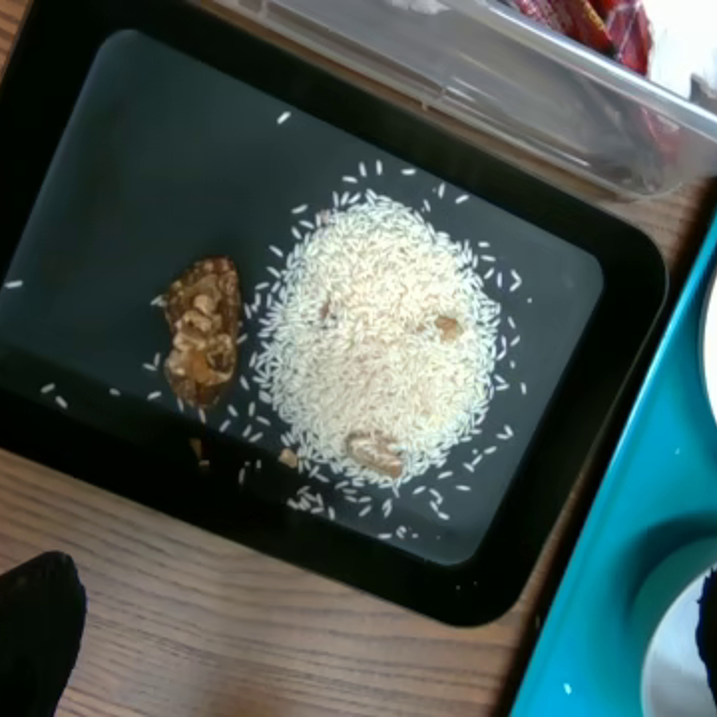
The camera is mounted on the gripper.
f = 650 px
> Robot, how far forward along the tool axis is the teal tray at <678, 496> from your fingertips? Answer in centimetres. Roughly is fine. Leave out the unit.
19
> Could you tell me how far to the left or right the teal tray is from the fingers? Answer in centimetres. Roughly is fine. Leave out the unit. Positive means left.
-14
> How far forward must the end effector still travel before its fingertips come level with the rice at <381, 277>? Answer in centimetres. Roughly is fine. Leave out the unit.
21
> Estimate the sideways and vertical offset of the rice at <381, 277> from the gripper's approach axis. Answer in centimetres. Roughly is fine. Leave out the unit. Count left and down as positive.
[1, 2]
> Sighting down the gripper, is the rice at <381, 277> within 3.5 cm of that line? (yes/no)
yes
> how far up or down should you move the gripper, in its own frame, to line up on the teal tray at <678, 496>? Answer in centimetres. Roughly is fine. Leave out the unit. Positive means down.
13
